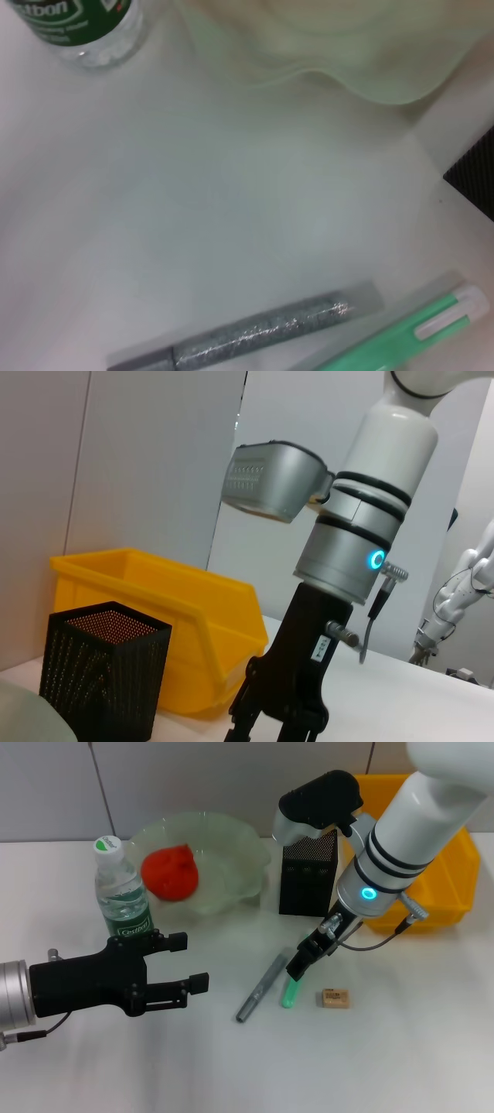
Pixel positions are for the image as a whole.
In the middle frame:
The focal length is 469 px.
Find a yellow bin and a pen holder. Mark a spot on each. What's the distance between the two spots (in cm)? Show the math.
Yellow bin: at (169, 603), depth: about 45.4 cm
Pen holder: at (105, 681), depth: about 35.9 cm
Difference in the image plane: about 6.1 cm
Depth difference = 45.4 - 35.9 = 9.5 cm
Distance = sqrt(difference in the image plane^2 + depth difference^2) = sqrt(6.1^2 + 9.5^2) = 11.3 cm
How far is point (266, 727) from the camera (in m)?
0.498
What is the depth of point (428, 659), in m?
2.354
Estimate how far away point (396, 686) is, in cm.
68.3
